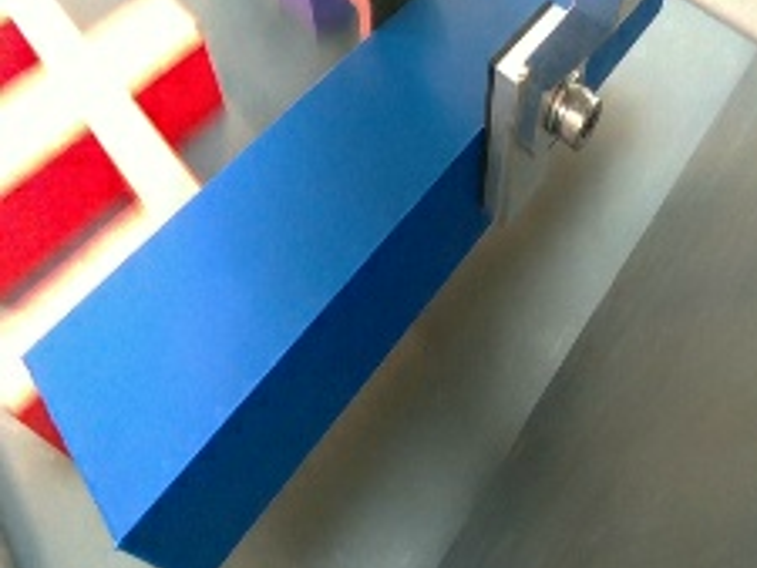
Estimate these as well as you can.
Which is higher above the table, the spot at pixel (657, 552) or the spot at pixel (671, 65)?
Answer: the spot at pixel (657, 552)
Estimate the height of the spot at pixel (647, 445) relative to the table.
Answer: roughly 1.5 in
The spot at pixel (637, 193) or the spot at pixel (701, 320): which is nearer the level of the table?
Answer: the spot at pixel (637, 193)
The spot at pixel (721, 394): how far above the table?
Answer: roughly 1.9 in
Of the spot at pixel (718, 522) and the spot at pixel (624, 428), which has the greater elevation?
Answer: the spot at pixel (718, 522)
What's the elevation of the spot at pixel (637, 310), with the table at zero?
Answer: roughly 0.9 in
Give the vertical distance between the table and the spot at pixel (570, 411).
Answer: roughly 0.8 in
